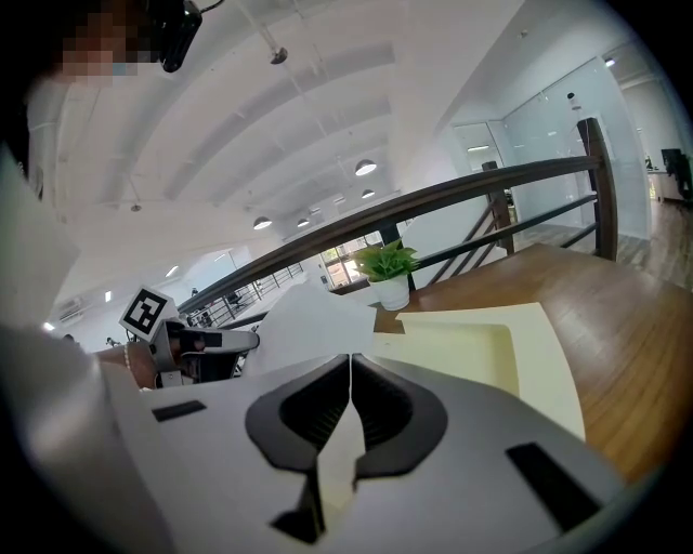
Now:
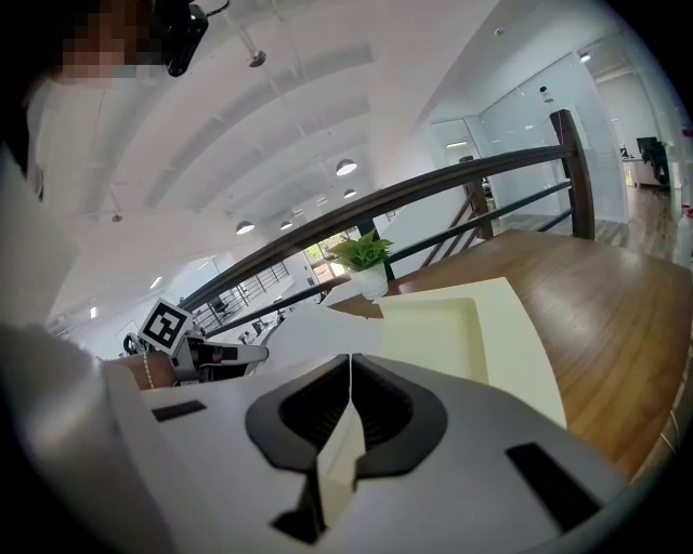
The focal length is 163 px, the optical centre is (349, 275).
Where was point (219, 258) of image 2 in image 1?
[235, 251]
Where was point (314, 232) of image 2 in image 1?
[333, 235]
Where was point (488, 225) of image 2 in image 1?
[510, 237]
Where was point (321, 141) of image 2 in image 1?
[341, 140]
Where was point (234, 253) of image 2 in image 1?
[251, 248]
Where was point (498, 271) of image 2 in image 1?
[527, 292]
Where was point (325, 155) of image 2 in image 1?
[345, 155]
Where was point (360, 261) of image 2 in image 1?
[382, 270]
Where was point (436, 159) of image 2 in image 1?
[458, 163]
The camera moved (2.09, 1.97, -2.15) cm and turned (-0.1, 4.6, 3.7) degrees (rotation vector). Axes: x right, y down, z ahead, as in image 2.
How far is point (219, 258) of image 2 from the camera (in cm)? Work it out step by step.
Same point in image 1: (235, 251)
Lens distortion: too large to triangulate
Estimated depth: about 471.1 cm
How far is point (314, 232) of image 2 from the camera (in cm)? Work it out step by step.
Same point in image 1: (333, 235)
Lens distortion: small
Corrected for the turn = (333, 235) rotated by (0.1, -4.6, -3.7) degrees = (317, 236)
Disparity in y = 236 - 232 = 4 px, too small to triangulate
Estimated depth: about 53.6 cm
